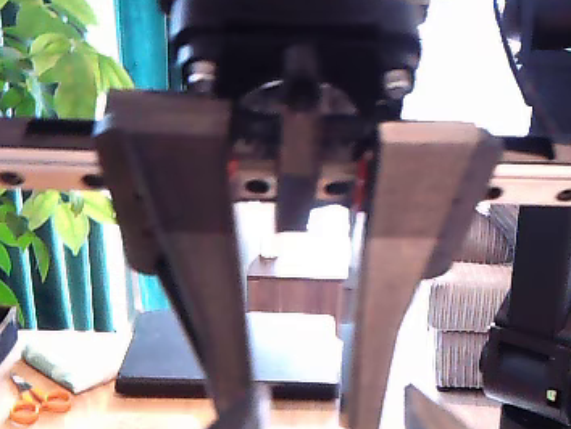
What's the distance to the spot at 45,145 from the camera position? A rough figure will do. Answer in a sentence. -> Its depth is about 181 mm.
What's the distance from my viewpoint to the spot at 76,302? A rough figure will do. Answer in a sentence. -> It's roughly 1198 mm from the lens.
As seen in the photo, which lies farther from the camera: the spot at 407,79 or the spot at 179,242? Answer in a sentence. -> That's the spot at 407,79.
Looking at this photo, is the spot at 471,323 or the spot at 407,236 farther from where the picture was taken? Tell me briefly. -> Farther: the spot at 471,323
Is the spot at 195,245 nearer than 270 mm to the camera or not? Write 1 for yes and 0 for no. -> 1
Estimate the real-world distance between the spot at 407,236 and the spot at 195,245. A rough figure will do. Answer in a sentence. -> They're about 45 mm apart.
